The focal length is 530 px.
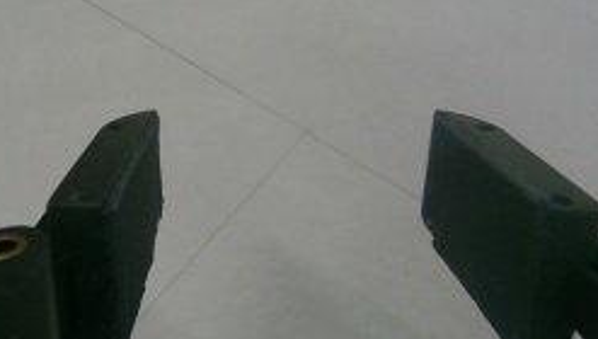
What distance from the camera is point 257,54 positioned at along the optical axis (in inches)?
7.92

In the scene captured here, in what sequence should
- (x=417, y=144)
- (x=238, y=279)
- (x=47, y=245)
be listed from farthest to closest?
(x=417, y=144), (x=238, y=279), (x=47, y=245)

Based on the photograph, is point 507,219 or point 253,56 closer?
point 507,219

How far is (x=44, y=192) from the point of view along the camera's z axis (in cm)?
17.5

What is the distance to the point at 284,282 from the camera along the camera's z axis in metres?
0.157

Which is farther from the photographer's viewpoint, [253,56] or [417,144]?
[253,56]

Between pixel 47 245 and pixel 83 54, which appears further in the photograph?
pixel 83 54

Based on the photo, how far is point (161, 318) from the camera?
0.501 ft

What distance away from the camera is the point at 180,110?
0.190 metres

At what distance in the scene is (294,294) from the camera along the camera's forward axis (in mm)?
155

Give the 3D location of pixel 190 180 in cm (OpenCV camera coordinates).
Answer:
(-3.7, 0.4, 17.5)

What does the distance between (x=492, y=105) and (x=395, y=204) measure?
0.169 ft

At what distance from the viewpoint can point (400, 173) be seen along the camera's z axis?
17.3 cm

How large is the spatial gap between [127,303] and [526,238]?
5.6cm

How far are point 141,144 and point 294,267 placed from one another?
86 millimetres

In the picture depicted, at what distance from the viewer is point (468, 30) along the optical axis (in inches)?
7.97

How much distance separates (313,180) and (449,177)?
8.2 cm

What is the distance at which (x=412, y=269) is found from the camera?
0.517 ft

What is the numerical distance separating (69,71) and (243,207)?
0.096m

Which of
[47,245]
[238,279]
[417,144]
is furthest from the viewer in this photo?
[417,144]

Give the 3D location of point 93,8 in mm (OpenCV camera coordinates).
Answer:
(-90, -71, 219)

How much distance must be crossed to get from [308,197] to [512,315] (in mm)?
95

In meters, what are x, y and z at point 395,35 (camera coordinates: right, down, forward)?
(0.037, -0.052, 0.203)
